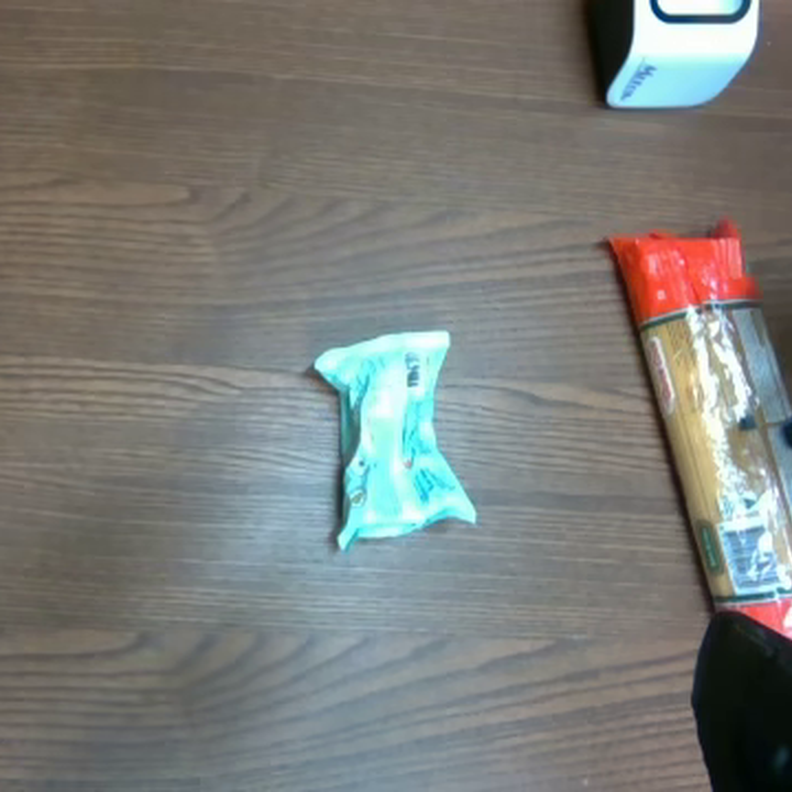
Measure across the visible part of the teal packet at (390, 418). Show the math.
Actual span ≈ 12.1 cm
Endpoints: (379, 336), (407, 532)
Span in pixels = √((407 − 379)² + (532 − 336)²) = 198 px
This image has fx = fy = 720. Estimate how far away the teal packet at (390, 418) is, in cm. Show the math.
Depth = focal length × actual span ÷ span in pixels = 720 × 12.1 ÷ 198 = 44.0 cm
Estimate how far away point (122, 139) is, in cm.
47.7
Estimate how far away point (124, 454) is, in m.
0.435
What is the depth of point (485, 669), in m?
0.432
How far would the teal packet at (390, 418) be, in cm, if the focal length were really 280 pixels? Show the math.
Depth = focal length × actual span ÷ span in pixels = 280 × 12.1 ÷ 198 = 17.1 cm
